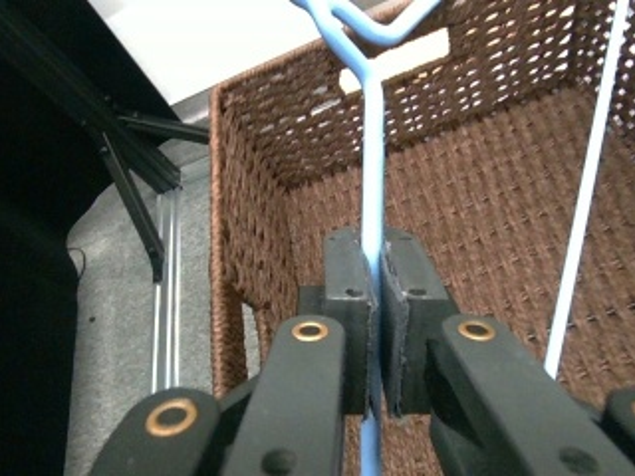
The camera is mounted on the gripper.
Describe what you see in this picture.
A dark gripper holds a light blue hanger-like object over a brown woven basket, with grey carpet and a black area off to the left.
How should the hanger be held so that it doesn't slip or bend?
Grip it firmly but gently.
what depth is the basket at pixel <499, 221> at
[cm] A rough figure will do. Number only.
30
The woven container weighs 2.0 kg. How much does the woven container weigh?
2.0 kg
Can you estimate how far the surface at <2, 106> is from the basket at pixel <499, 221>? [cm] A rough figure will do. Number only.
110
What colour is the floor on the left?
The floor is grey.
